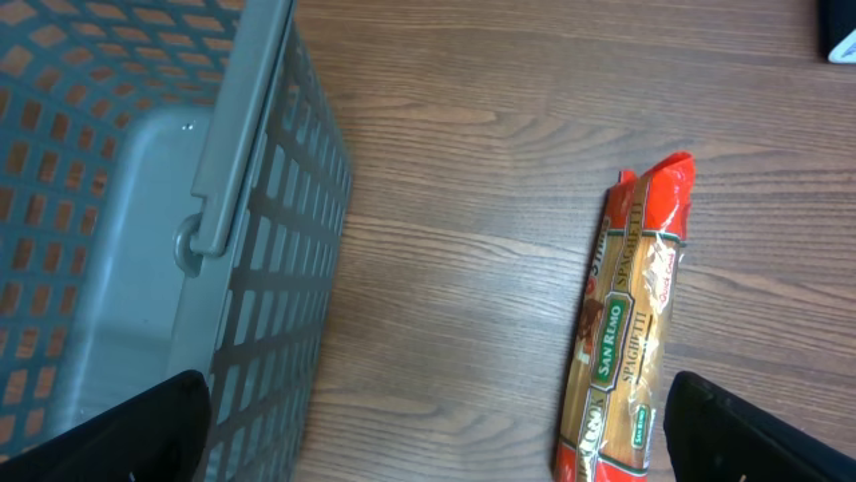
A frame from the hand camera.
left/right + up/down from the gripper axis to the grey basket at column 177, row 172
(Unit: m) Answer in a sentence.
It's 0.260 m left and 0.058 m down in the gripper's frame.
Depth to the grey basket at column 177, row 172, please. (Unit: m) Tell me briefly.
Approximately 0.442 m.
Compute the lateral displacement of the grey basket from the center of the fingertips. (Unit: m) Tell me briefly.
0.260 m left, roughly.
